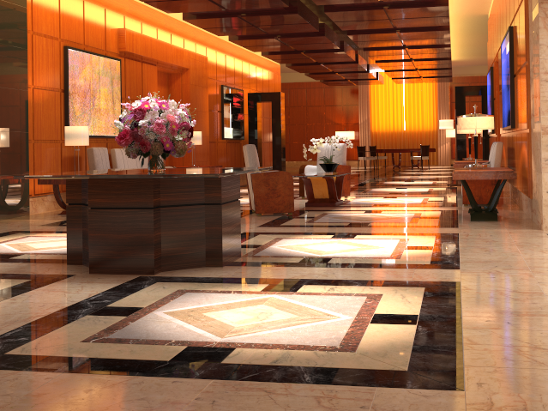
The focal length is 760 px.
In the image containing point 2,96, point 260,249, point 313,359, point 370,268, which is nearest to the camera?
point 313,359

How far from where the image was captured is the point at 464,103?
20.5m

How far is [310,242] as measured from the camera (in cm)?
738

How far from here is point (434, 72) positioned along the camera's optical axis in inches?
972

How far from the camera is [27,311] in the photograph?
4544 millimetres

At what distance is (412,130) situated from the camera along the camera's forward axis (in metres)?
32.2

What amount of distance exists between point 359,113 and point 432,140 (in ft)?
10.9

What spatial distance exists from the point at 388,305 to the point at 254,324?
864 millimetres

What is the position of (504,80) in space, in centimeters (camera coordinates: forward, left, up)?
(1179, -365, 198)

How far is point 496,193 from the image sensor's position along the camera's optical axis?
8.96m

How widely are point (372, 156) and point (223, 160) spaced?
1020 cm

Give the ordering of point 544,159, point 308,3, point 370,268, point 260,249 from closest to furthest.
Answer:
point 370,268 < point 260,249 < point 544,159 < point 308,3

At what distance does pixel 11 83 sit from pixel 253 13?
186 inches

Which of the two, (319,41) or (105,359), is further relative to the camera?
(319,41)

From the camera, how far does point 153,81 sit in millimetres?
15565

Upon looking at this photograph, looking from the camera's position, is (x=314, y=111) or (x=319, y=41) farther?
(x=314, y=111)

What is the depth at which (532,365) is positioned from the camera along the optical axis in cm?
321

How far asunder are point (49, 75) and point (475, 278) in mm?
8383

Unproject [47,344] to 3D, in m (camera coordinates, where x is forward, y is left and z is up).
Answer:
(3.77, 1.08, -0.66)

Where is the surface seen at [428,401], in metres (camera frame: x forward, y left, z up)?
(2.80, -0.56, -0.71)

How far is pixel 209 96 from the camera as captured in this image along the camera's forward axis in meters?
19.1

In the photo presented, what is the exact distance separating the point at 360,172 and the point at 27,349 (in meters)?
21.8

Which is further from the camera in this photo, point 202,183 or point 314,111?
point 314,111
